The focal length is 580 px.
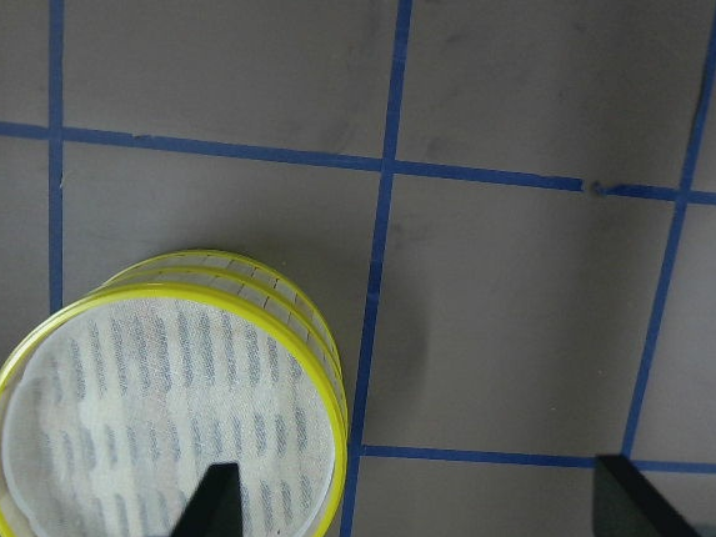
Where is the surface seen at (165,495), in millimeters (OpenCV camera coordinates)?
(-131, 154, 400)

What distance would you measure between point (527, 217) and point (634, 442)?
0.228 meters

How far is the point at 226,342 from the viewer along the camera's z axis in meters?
0.377

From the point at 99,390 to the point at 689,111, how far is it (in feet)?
1.554

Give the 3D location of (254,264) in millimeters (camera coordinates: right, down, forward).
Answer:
(-79, -3, 445)

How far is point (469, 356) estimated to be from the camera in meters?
0.481

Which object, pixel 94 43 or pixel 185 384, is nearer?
pixel 185 384

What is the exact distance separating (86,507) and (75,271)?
172 mm

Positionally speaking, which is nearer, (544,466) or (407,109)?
(407,109)

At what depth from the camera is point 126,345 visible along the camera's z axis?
0.375 meters

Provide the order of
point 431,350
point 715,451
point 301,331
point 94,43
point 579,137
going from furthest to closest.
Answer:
point 715,451 → point 431,350 → point 579,137 → point 94,43 → point 301,331

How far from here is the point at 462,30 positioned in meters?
0.418

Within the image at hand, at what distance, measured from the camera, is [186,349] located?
1.238ft

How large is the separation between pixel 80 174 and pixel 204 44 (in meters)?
0.134

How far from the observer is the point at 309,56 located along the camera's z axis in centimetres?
41.9

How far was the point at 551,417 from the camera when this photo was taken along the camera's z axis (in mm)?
497

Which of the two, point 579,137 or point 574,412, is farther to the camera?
point 574,412

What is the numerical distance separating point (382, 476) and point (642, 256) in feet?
0.940

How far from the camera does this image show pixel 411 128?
17.10 inches

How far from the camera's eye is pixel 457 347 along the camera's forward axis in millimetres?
478

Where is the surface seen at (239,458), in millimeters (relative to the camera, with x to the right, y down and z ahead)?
(-80, 129, 396)

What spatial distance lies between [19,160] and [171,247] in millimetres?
125

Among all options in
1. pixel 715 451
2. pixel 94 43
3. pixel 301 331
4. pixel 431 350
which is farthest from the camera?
pixel 715 451
